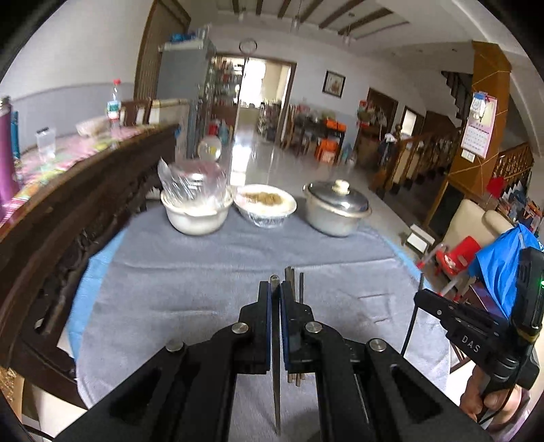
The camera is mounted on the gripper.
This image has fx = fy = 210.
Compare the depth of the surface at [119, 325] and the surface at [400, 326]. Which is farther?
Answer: The surface at [400, 326].
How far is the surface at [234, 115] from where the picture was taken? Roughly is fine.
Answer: 3.94 meters.
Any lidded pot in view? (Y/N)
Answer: Y.
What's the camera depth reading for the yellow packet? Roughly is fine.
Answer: Not visible.
